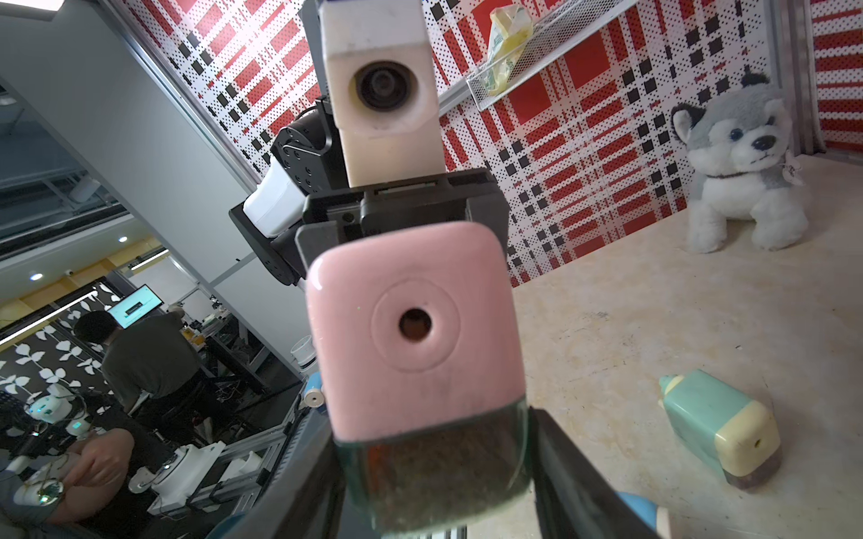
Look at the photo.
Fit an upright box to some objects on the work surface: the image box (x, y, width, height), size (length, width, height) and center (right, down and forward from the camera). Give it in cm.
- green pencil sharpener: [659, 370, 123, 120], [7.4, 5.6, 8.2], [27.9, 15.0, 30.0] cm

